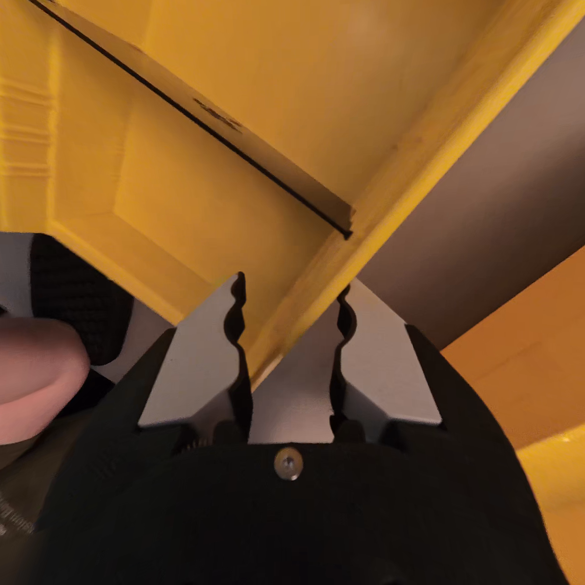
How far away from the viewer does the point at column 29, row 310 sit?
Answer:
approximately 354 millimeters
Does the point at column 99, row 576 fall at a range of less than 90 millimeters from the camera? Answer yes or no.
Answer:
yes
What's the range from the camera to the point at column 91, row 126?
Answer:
approximately 177 millimeters
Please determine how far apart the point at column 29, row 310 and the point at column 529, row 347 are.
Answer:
approximately 551 millimeters
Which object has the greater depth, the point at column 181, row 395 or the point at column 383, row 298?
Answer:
the point at column 383, row 298
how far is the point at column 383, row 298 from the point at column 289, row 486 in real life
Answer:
approximately 167 millimeters
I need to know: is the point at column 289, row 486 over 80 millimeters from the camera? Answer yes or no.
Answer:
no
